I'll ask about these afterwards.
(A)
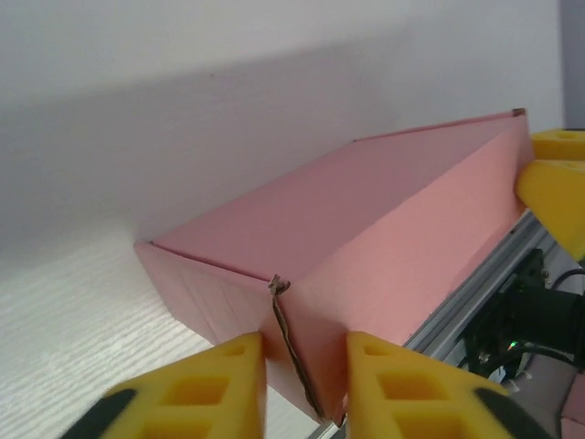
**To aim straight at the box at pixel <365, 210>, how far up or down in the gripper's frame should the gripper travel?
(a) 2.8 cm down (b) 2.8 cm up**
(b)

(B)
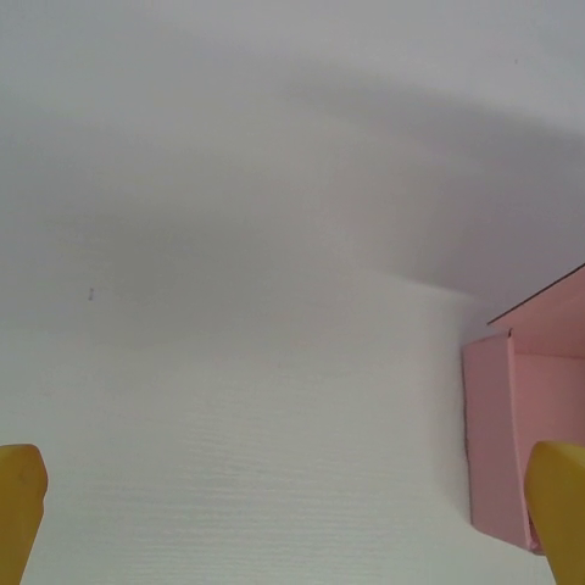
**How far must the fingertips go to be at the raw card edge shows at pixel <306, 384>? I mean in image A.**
1.1 cm

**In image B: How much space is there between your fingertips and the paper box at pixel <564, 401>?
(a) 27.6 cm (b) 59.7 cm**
(a)

